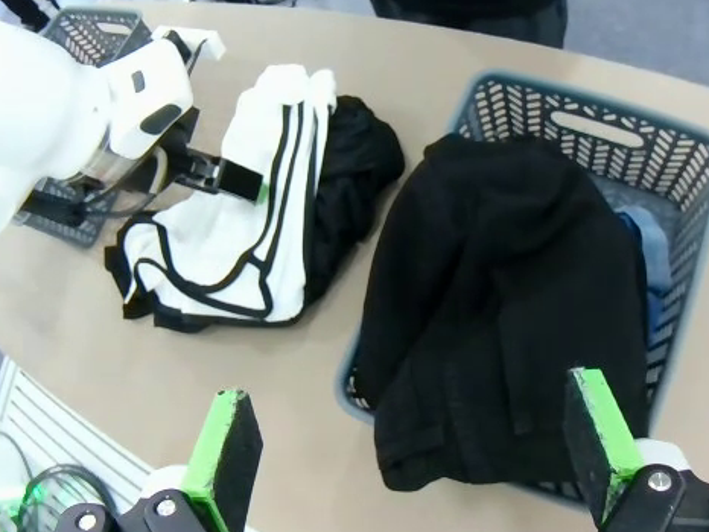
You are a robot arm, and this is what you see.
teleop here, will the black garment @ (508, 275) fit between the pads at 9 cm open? no
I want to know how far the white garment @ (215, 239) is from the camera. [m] approximately 0.525 m
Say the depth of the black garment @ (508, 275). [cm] approximately 34.7 cm
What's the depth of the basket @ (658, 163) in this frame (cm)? approximately 46.5 cm
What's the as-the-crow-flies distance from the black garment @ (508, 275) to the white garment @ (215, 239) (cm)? approximately 32.2 cm
